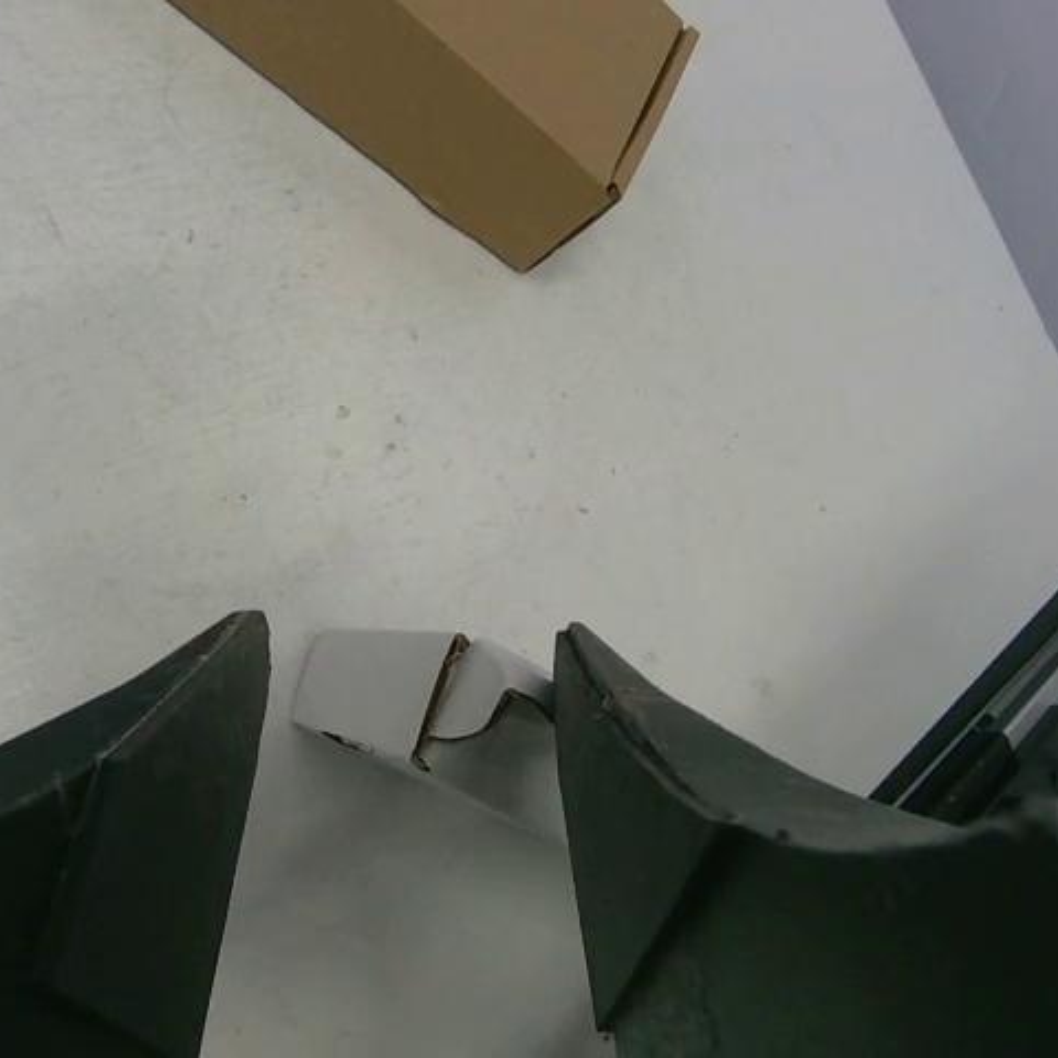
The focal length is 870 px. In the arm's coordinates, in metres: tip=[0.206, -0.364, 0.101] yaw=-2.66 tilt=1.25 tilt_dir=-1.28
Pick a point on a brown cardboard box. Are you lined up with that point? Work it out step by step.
Brown cardboard box: at (514, 111)
Where the gripper would land if lowered straight down: (248, 693)
Error right in the picture ~ 0.045 m
Error up in the picture ~ 0.160 m
Picture right, in the arm's axes = (cos(yaw), sin(yaw)) = (cos(-2.66), sin(-2.66)) = (-0.886, -0.463)
Picture up, in the arm's axes = (-sin(yaw), cos(yaw)) = (0.463, -0.886)
Move = error right * picture right + error up * picture up = 0.045 * (-0.886, -0.463) + 0.160 * (0.463, -0.886) = (0.034, -0.163) m
Goal = tip + move = (0.206, -0.364) + (0.034, -0.163) = (0.240, -0.527) m
Length of the move = sqrt(0.034**2 + (-0.163)**2) = 0.167 m
Lined up (within 0.02 m)? 0.167 >= 0.02, so no
